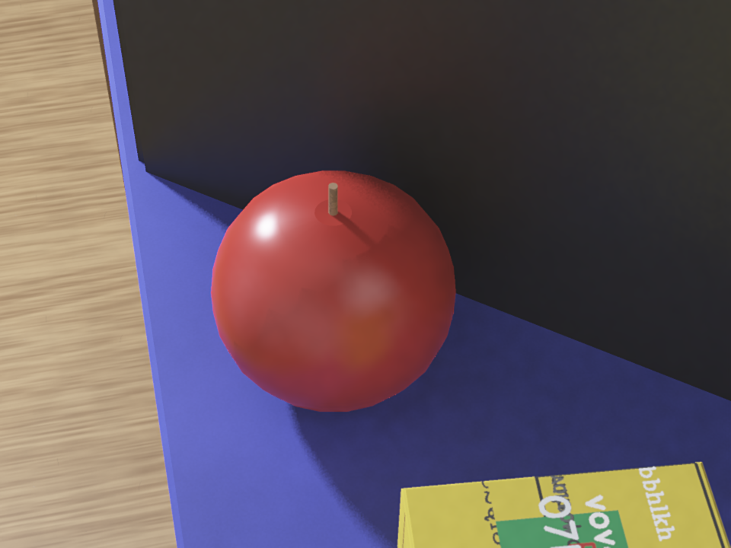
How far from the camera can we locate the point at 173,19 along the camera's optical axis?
40.3 cm

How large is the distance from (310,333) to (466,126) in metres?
0.076

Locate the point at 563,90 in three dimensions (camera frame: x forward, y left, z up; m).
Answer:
(0.350, -0.053, 0.049)

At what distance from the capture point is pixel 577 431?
1.292 ft

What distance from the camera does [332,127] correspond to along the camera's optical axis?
40.3cm

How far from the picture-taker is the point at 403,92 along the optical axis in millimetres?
378

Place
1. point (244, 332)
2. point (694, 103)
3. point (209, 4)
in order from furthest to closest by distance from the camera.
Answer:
point (209, 4) > point (244, 332) > point (694, 103)

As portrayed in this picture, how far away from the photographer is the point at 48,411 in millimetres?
1281

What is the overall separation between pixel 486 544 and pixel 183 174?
0.724 ft

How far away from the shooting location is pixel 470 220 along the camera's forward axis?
0.402 metres

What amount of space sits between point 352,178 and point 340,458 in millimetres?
82

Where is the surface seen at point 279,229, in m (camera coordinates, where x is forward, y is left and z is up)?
(0.360, 0.023, 0.012)

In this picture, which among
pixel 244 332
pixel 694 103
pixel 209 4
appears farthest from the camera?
pixel 209 4

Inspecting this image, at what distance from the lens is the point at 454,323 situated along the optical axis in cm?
42.1

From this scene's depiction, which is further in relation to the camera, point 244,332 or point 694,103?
point 244,332

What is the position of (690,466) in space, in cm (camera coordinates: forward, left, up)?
(28.8, -7.1, -4.2)

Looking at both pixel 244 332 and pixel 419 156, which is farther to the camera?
pixel 419 156

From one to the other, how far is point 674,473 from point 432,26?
139 millimetres

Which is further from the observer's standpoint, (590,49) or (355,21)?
(355,21)

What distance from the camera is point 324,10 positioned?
1.216ft

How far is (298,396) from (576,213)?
0.096 meters

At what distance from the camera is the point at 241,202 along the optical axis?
45.0 cm

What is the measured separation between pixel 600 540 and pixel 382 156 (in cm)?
16.1
